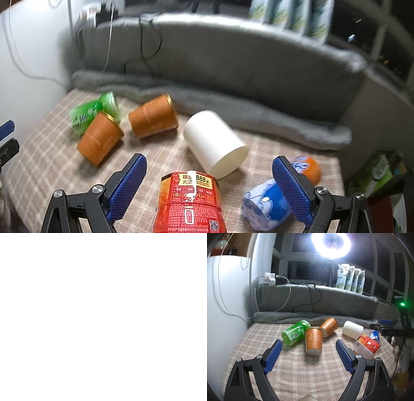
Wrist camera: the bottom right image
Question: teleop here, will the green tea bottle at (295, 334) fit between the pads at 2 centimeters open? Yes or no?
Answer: no

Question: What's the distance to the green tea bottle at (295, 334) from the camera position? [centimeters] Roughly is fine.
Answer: 28 centimeters

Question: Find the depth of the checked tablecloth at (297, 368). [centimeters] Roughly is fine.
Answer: 21 centimeters

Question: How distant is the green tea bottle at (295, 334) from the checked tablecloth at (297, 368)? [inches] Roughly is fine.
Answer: 5 inches

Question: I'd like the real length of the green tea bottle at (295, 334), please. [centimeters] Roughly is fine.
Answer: 13 centimeters

